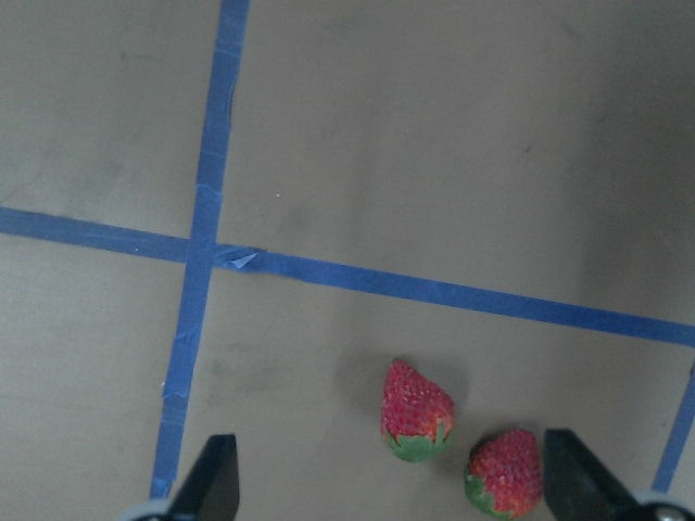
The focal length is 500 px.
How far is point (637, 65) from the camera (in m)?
0.203
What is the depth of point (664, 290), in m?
0.225
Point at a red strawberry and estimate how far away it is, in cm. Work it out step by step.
Position in the image: (416, 407)
Opposite edges: (407, 460), (424, 376)
Apparent span = √((424 − 407)² + (460 − 376)²) = 86 px
True span ≈ 3.3 cm
Distance = focal length × true span / apparent span = 500 × 3.3 / 86 = 19.2 cm
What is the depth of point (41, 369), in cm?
20.0
